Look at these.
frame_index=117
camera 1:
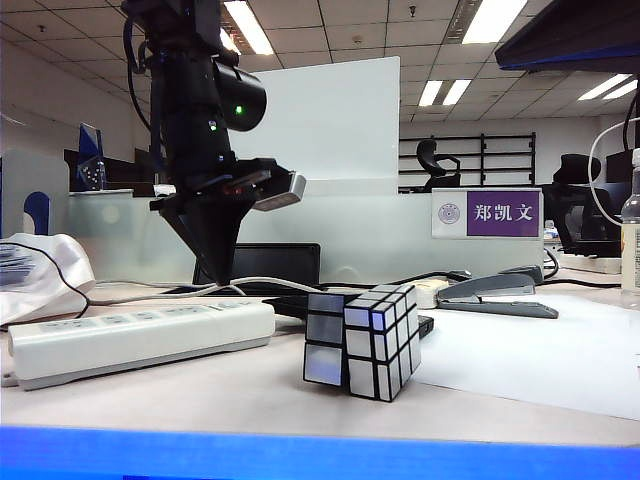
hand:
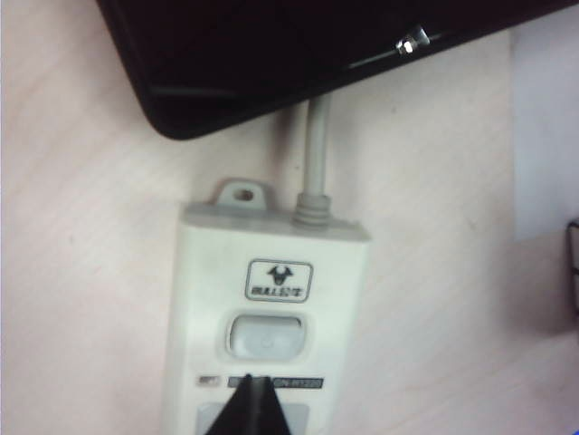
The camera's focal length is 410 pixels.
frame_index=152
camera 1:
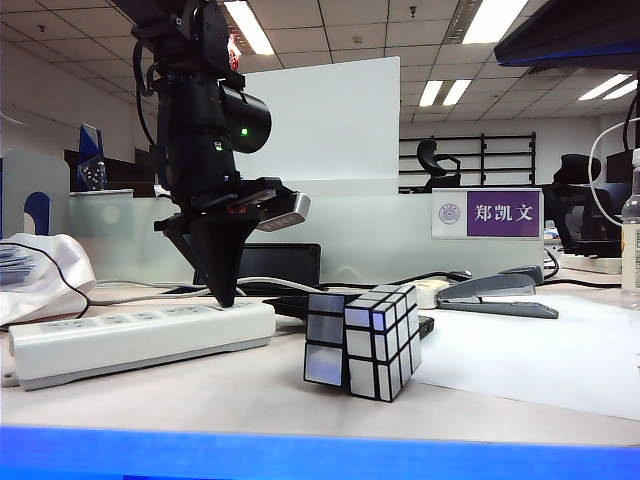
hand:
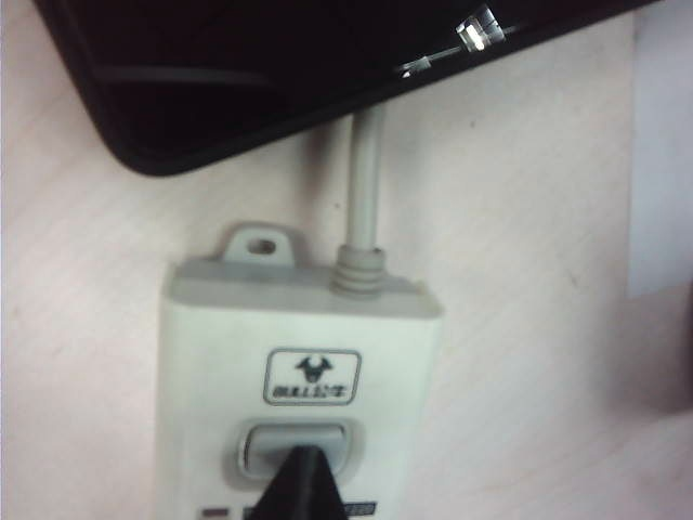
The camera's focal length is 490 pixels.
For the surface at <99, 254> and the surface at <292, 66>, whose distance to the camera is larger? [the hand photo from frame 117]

surface at <99, 254>

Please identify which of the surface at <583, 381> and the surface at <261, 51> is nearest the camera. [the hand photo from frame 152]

surface at <261, 51>

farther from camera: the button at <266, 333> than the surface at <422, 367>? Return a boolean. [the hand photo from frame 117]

false

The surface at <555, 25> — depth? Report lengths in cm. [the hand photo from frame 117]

14.2

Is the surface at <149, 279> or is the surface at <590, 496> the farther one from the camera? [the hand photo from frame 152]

surface at <590, 496>

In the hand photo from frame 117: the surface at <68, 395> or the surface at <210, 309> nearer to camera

surface at <210, 309>

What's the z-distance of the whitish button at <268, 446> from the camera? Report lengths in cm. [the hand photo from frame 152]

10.0

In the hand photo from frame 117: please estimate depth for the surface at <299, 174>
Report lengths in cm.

14.4

